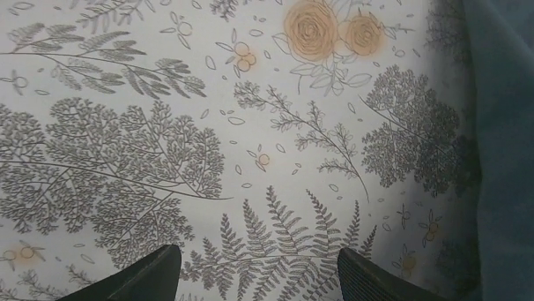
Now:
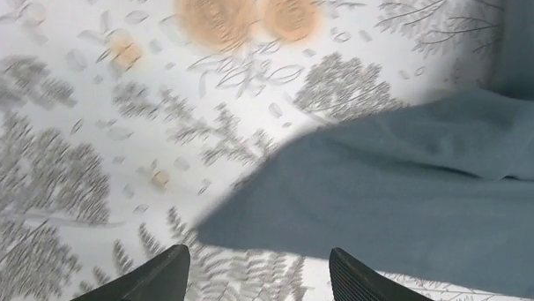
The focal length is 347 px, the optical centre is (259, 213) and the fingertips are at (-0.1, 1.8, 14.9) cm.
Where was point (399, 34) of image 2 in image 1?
[441, 53]
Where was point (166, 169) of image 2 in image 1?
[267, 153]
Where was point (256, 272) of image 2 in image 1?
[334, 249]
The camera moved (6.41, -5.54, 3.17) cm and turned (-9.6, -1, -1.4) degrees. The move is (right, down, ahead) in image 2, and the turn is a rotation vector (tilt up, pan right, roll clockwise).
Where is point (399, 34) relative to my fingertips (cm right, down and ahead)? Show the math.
Same point in image 1: (441, 53)
Lens distortion: small
Without the rotation = (441, 53) rotated by (9.6, 1, 1.4) degrees = (472, -21)
Shift in x = 472 - 399 = 73 px
Pixels from centre = 472 - 259 = 213 px
Depth = (focal length · move right - pixels from centre · move ahead) / shift = (347 · 6.41 - 213 · 3.17) / 73 = (2224.27 - 675.21) / 73 = 1549.06 / 73 = 21.2 cm
Right of the camera ≈ 8.7 cm
Down from the camera ≈ -11.1 cm
From the fingertips = (right, down, depth) - fingertips = (8.7, -11.1, 21.2) - (-0.1, 1.8, 14.9) = (8.8, -12.9, 6.3) cm
Between the fingers? no
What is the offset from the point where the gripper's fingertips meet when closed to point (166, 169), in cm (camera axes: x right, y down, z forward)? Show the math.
Same point in image 1: (267, 153)
Lens distortion: small
Without the rotation = (267, 153) rotated by (9.6, 1, 1.4) degrees = (276, 91)
Shift in x = 276 - 166 = 110 px
Pixels from centre = 276 - 259 = 17 px
Depth = (focal length · move right - pixels from centre · move ahead) / shift = (347 · 6.41 - 17 · 3.17) / 110 = (2224.27 - 53.89) / 110 = 2170.38 / 110 = 19.7 cm
Right of the camera = (x - centre x) · depth / focal length = (166 - 259) · 19.7 / 347 = -5.3 cm
Down from the camera = (y - centre y) · depth / focal length = (169 - 213) · 19.7 / 347 = -2.5 cm
From the fingertips = (right, down, depth) - fingertips = (-5.3, -2.5, 19.7) - (-0.1, 1.8, 14.9) = (-5.2, -4.3, 4.8) cm
Between the fingers? no
